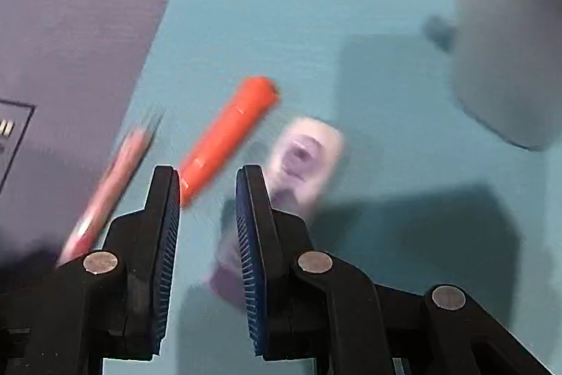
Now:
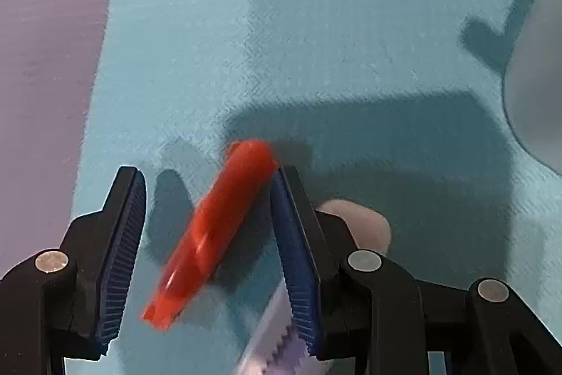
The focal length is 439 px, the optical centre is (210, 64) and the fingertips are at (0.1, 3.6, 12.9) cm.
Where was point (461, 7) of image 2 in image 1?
[428, 7]
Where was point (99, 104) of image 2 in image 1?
[153, 59]
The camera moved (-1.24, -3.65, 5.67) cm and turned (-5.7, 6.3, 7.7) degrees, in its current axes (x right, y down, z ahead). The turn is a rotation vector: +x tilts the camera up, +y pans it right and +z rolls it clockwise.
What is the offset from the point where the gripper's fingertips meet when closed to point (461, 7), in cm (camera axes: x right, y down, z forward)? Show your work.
In image 1: (428, 7)
Lens distortion: noticeable, but triangulation still works here
Corrected for the turn = (428, 7) rotated by (5.7, -6.3, -7.7) degrees = (363, -59)
Disparity in x = 363 − 461 = -98 px
Pixels from centre = 363 − 210 = 153 px
Depth = (focal length × move right − pixels from centre × move ahead) / disparity = (439 × (-1.24) − 153 × 5.67) / (-98) = (-544.36 − 867.51) / (-98) = -1411.87 / (-98) = 14.4 cm
Right of the camera ≈ 9.4 cm
Down from the camera ≈ -2.1 cm
Offset = (right, down, depth) − fingertips = (9.4, -2.1, 14.4) − (0.1, 3.6, 12.9) = (9.3, -5.7, 1.5) cm
Would closing now pinch that exact spot? no
